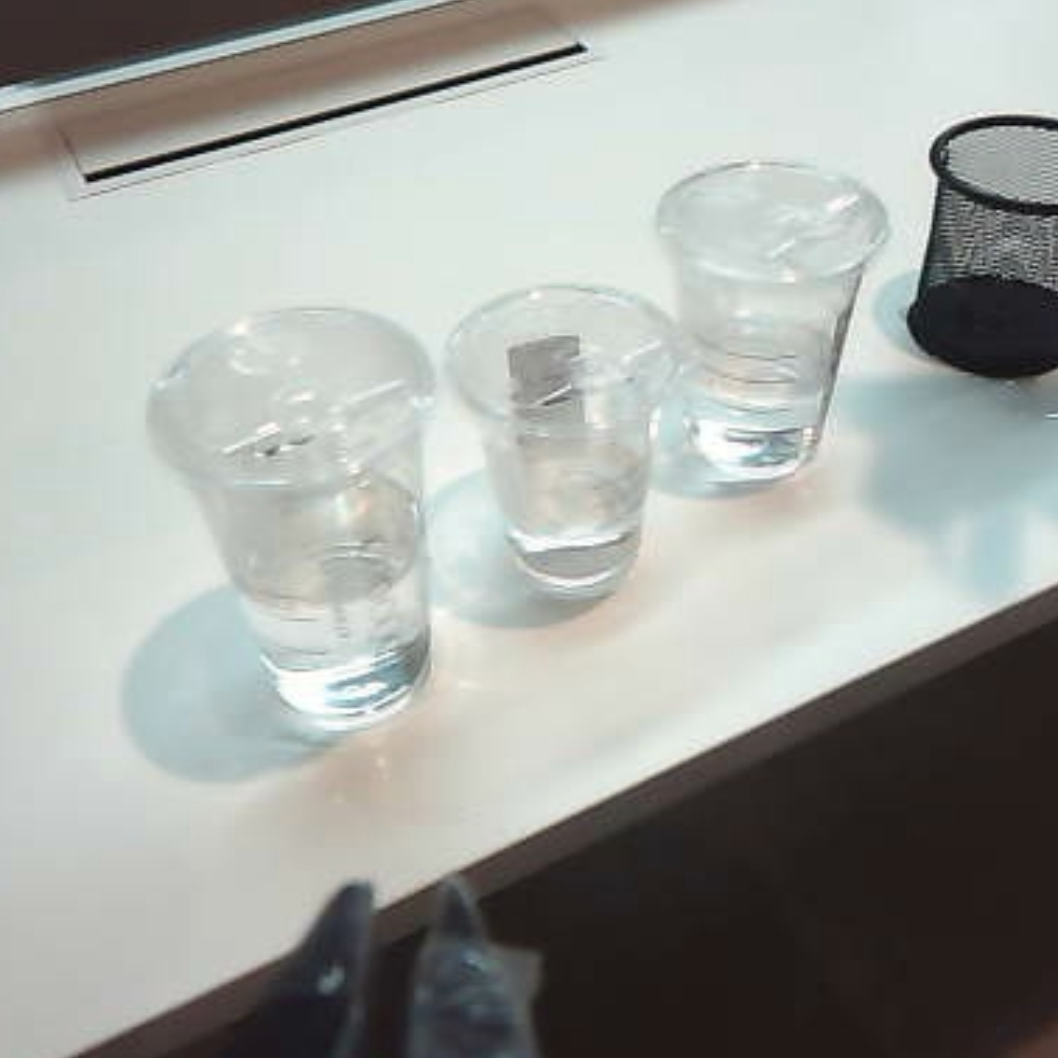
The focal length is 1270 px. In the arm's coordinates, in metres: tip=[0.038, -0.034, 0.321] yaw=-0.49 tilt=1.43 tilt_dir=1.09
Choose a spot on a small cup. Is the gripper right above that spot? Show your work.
Small cup: at (563, 368)
Spot straight below the gripper: below the image
Offset right in the image ~ 0.004 m
Offset up in the image ~ 0.354 m
Image right, in the arm's axes = (cos(yaw), sin(yaw)) = (cos(-0.49), sin(-0.49)) = (0.882, -0.471)
Image up, in the arm's axes = (-sin(yaw), cos(yaw)) = (0.471, 0.882)
Move = offset right * image right + offset up * image up = 0.004 * (0.882, -0.471) + 0.354 * (0.471, 0.882) = (0.170, 0.310) m
New position = tip + move = (0.038, -0.034) + (0.170, 0.310) = (0.208, 0.276) m
Distance to move = sqrt(0.170**2 + 0.310**2) = 0.354 m
Lined up (within 0.02 m)? 0.354 >= 0.02, so no
